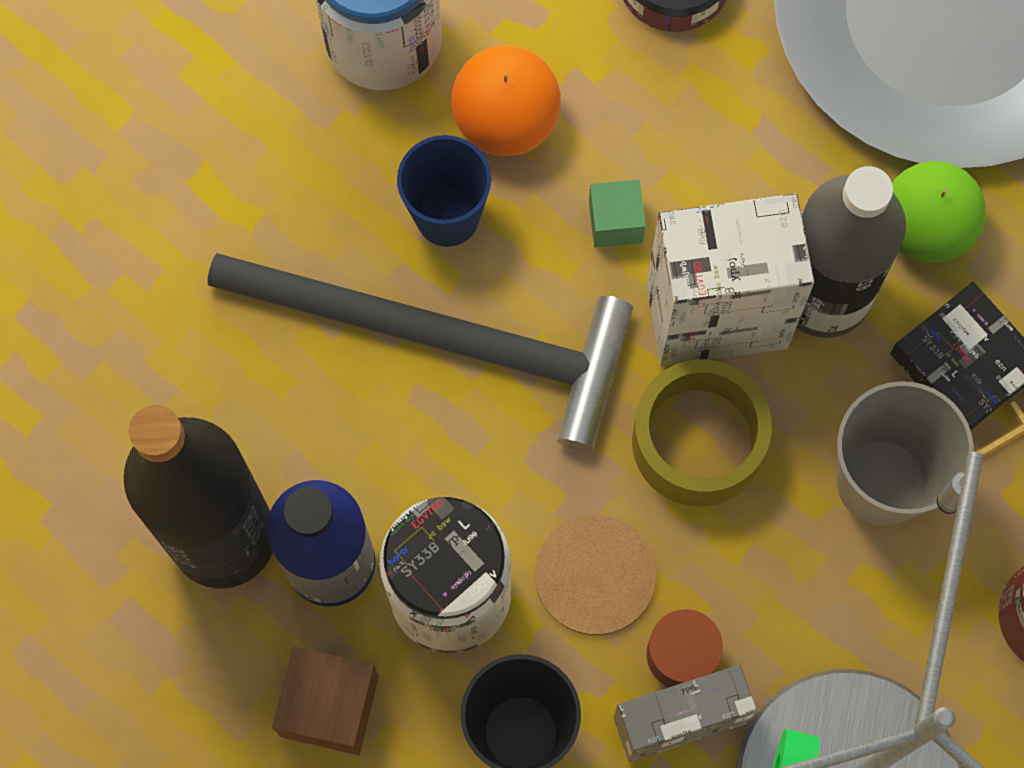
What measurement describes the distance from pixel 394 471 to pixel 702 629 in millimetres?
248

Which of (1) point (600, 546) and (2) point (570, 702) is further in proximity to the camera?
(1) point (600, 546)

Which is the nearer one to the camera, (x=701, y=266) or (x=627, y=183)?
(x=701, y=266)

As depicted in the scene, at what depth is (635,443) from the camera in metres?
1.55

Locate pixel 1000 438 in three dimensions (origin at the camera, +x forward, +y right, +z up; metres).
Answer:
(1.578, 0.348, -0.039)

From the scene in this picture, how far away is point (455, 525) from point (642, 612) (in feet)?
0.63

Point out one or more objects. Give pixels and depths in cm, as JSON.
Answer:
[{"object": "bottle", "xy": [321, 542], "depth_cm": 141.8}, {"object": "block", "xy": [617, 213], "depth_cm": 159.4}]

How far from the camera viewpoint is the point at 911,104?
164.8 centimetres

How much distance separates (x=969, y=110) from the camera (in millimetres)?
1647

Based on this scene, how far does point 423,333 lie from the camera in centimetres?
158.4

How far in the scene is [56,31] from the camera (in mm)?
1673

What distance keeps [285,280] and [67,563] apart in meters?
0.25

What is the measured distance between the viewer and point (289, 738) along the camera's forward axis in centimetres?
152.2

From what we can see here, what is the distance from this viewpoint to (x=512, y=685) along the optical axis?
4.921 feet

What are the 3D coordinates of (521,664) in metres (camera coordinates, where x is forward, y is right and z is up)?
(1.451, 0.006, -0.184)

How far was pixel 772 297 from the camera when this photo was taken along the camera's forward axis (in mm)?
1474

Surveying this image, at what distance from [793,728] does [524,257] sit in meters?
0.39
